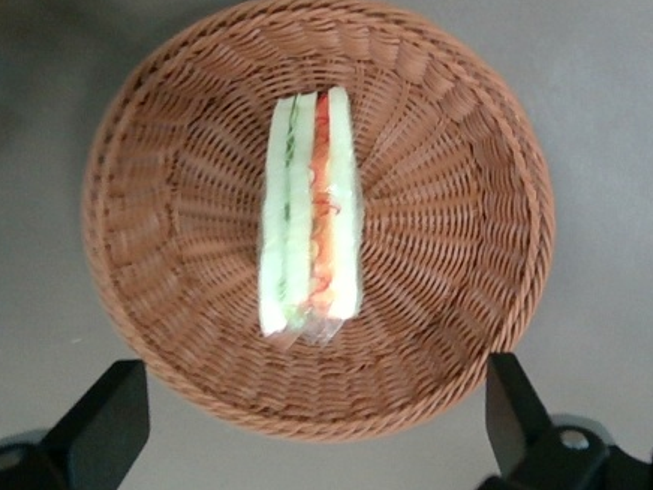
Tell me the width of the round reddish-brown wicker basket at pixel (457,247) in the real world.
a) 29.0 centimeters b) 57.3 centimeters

a) 29.0 centimeters

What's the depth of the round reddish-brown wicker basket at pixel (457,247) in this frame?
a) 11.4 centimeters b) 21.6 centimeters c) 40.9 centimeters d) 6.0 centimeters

c) 40.9 centimeters

